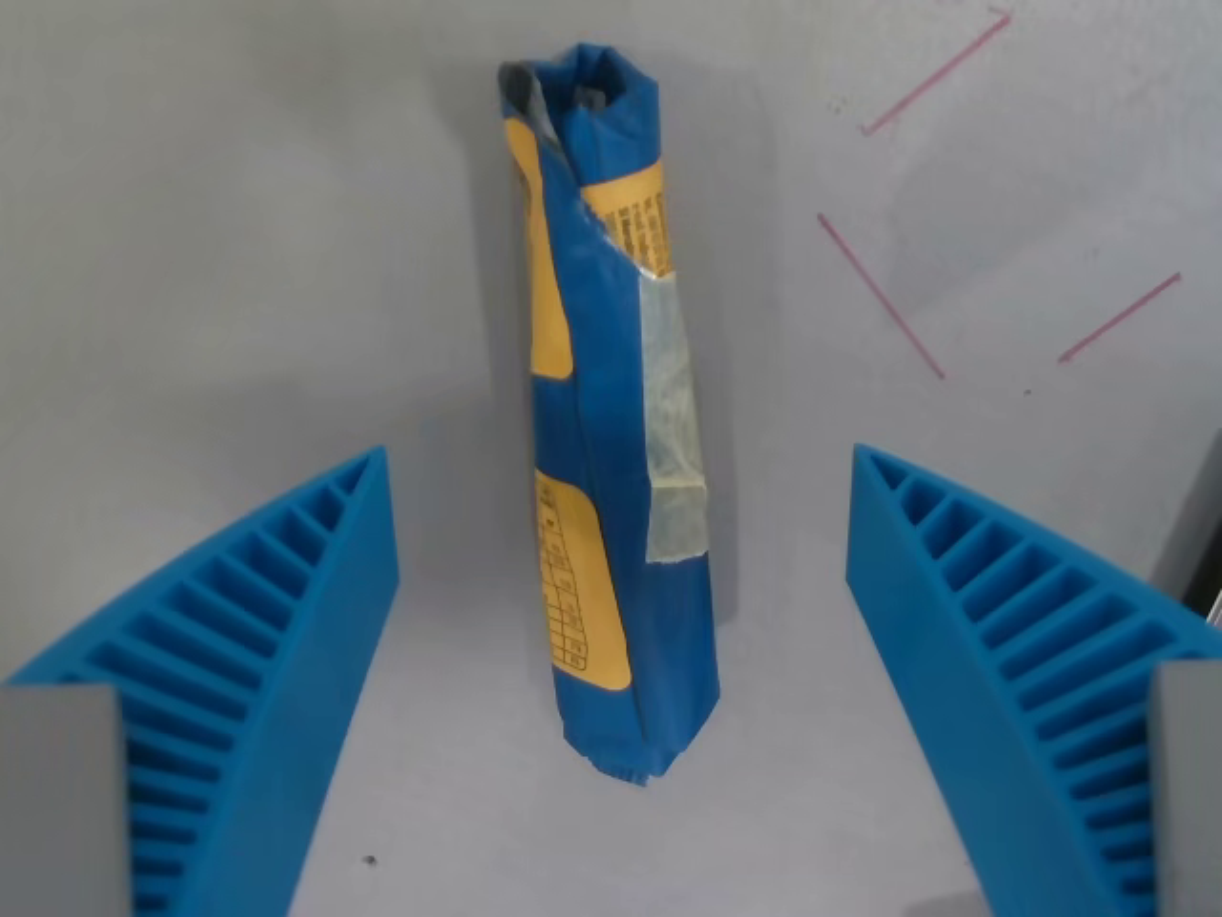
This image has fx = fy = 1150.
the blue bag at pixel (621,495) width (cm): 3.3
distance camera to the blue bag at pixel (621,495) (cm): 22.2
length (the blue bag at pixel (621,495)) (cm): 15.3
